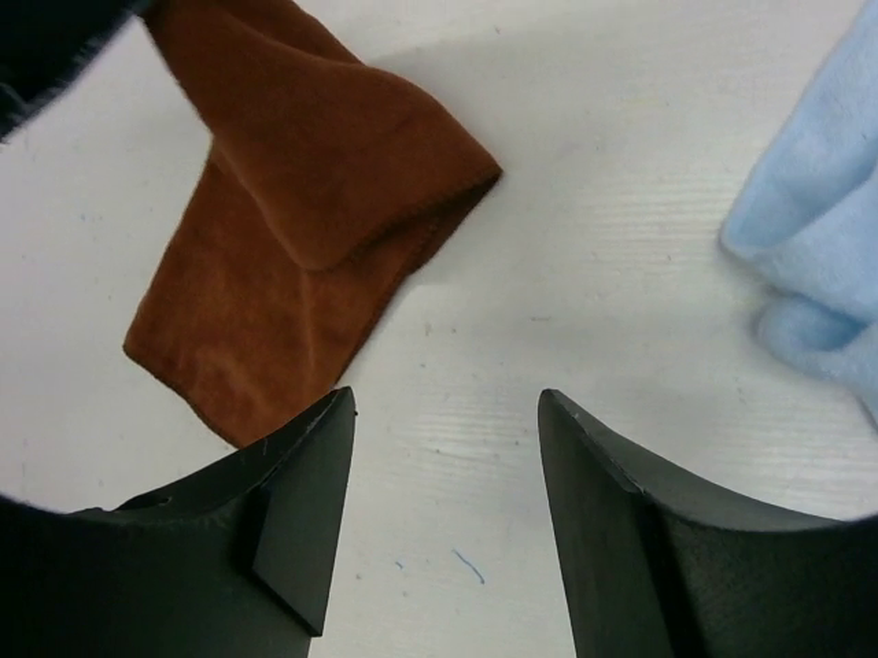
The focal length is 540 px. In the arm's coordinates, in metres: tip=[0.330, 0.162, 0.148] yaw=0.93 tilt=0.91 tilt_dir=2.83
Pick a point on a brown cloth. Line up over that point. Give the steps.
Brown cloth: at (339, 177)
Going straight down, the gripper lands at: (552, 364)
Gap right in the picture ≈ -0.082 m
Gap up in the picture ≈ 0.088 m
Picture right, in the arm's axes = (cos(yaw), sin(yaw)) = (cos(0.93), sin(0.93)) = (0.598, 0.802)
Picture up, in the arm's axes = (-sin(yaw), cos(yaw)) = (-0.802, 0.598)
Move = gap right × picture right + gap up × picture up = -0.082 × (0.598, 0.802) + 0.088 × (-0.802, 0.598) = (-0.120, -0.013) m
New position = tip + move = (0.330, 0.162) + (-0.120, -0.013) = (0.210, 0.149) m
Length of the move = √((-0.120)² + (-0.013)²) = 0.121 m
Already lined up (within 0.02 m)? 0.121 ≥ 0.02, so no
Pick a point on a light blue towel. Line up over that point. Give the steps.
Light blue towel: at (830, 129)
Going straight down, the gripper lands at: (552, 364)
Gap right in the picture ≈ 0.116 m
Gap up in the picture ≈ 0.100 m
Picture right, in the arm's axes = (cos(yaw), sin(yaw)) = (cos(0.93), sin(0.93)) = (0.598, 0.802)
Picture up, in the arm's axes = (-sin(yaw), cos(yaw)) = (-0.802, 0.598)
Move = gap right × picture right + gap up × picture up = 0.116 × (0.598, 0.802) + 0.100 × (-0.802, 0.598) = (-0.011, 0.153) m
New position = tip + move = (0.330, 0.162) + (-0.011, 0.153) = (0.319, 0.315) m
Length of the move = √((-0.011)² + 0.153²) = 0.153 m
Already lined up (within 0.02 m)? 0.153 ≥ 0.02, so no
